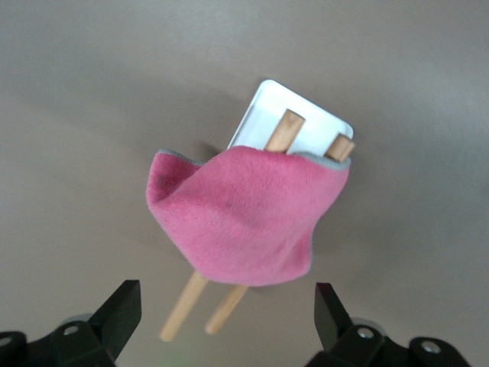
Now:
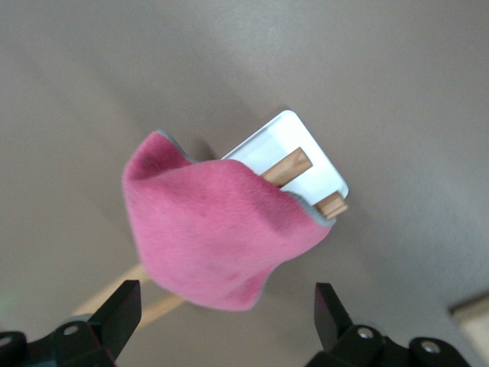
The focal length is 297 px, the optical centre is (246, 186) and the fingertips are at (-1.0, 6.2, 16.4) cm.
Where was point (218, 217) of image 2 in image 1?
[242, 202]
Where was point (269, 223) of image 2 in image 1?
[289, 188]
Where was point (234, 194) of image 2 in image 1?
[248, 175]
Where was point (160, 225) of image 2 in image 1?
[196, 230]
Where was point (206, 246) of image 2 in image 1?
[243, 231]
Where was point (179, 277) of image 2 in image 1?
[232, 268]
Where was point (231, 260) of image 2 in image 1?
[270, 234]
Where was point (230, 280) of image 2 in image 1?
[278, 253]
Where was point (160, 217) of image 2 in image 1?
[193, 223]
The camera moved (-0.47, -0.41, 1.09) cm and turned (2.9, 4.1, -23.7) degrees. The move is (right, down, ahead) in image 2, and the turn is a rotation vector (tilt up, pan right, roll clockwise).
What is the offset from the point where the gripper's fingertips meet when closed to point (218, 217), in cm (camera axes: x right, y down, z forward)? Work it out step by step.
In image 1: (242, 202)
Lens distortion: small
Without the rotation = (242, 202) rotated by (-2.9, -4.1, 23.7) degrees = (212, 209)
Parallax in y = 209 - 217 = -8 px, too small to triangulate
Estimated depth: about 18.9 cm
Right of the camera = (x - centre x) * depth / focal length = (218 - 246) * 18.9 / 297 = -1.8 cm
Down from the camera = (y - centre y) * depth / focal length = (217 - 186) * 18.9 / 297 = 2.0 cm
From the fingertips = (right, down, depth) - fingertips = (-1.8, 2.0, 18.9) - (-1.0, 6.2, 16.4) = (-0.8, -4.2, 2.5) cm
If I closed now, would that point be between the fingertips? no
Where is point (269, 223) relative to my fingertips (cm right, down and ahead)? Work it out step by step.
In image 1: (289, 188)
Lens distortion: small
Without the rotation = (289, 188) rotated by (-2.9, -4.1, 23.7) degrees = (261, 215)
Parallax in x = 261 - 269 = -8 px, too small to triangulate
Estimated depth: about 18.7 cm
Right of the camera = (x - centre x) * depth / focal length = (269 - 246) * 18.7 / 297 = 1.4 cm
Down from the camera = (y - centre y) * depth / focal length = (223 - 186) * 18.7 / 297 = 2.3 cm
From the fingertips = (right, down, depth) - fingertips = (1.4, 2.3, 18.7) - (-1.0, 6.2, 16.4) = (2.4, -3.9, 2.3) cm
If I closed now, would that point be between the fingertips? no
